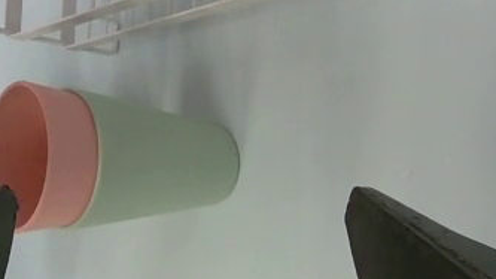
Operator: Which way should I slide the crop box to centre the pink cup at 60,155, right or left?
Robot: Left.
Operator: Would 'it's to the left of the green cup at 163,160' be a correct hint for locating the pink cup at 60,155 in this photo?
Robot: Yes.
